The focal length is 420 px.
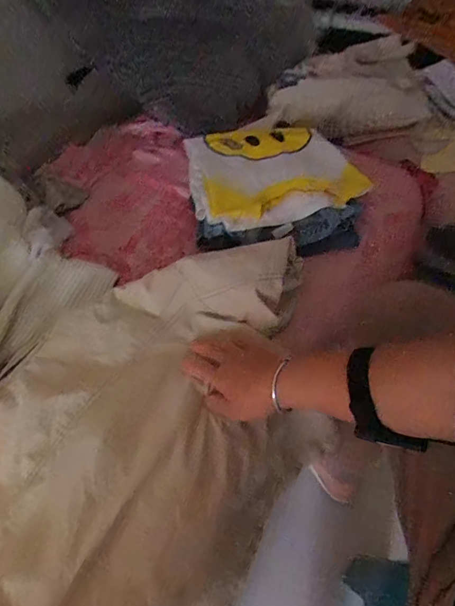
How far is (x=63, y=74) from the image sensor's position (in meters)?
0.899

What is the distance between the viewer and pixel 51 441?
472 millimetres

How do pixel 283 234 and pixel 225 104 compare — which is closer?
pixel 283 234

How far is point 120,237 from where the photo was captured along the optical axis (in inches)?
29.63

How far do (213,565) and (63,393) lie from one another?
0.846 ft

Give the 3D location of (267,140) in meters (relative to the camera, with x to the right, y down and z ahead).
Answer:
(0.068, -0.275, 0.711)

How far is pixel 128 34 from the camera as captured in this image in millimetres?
764

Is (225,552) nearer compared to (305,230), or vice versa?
(225,552)

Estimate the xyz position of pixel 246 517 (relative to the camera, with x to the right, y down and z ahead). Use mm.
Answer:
(23, 256, 500)

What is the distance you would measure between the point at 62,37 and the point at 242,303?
698 mm

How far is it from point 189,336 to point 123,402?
0.134 m

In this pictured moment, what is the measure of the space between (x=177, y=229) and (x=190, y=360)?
0.882ft

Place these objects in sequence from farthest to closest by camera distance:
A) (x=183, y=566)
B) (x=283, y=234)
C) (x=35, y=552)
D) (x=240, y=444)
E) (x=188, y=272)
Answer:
(x=283, y=234)
(x=188, y=272)
(x=240, y=444)
(x=183, y=566)
(x=35, y=552)

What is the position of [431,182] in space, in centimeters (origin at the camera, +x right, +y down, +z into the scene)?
(42.5, -25.2, 87.7)

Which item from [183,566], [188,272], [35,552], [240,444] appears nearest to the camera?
[35,552]

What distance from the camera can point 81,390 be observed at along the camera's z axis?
1.666 ft

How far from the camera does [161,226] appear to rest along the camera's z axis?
0.741m

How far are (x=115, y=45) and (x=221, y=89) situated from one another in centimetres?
21.8

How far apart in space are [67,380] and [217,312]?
21.1 centimetres

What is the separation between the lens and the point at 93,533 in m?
0.412

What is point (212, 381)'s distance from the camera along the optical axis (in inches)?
20.15

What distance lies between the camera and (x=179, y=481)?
465mm

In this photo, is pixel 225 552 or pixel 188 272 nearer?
pixel 225 552
